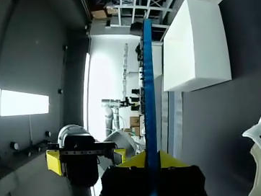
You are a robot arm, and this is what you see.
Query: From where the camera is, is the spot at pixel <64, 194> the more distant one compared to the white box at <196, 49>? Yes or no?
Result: yes
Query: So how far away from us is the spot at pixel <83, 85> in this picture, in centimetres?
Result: Approximately 461.6 centimetres.
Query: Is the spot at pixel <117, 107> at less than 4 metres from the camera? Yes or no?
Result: yes
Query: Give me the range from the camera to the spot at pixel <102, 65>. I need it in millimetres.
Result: 4723 millimetres, roughly.
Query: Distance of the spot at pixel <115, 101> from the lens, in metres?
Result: About 1.722 metres from the camera.
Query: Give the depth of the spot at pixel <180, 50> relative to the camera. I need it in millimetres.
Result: It's 523 millimetres away.
